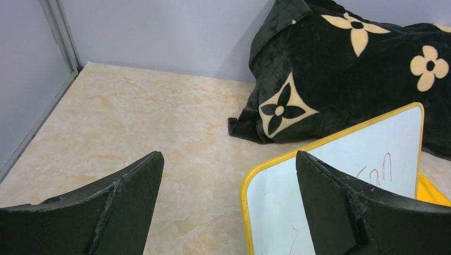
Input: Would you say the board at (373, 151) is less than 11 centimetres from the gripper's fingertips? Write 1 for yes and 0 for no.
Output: 0
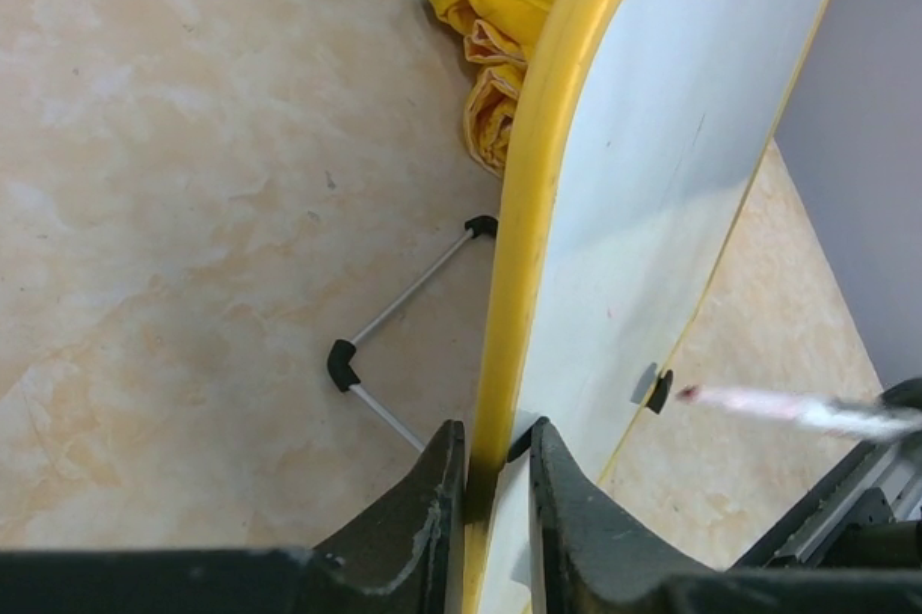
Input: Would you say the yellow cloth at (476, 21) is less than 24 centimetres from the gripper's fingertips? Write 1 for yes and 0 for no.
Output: 0
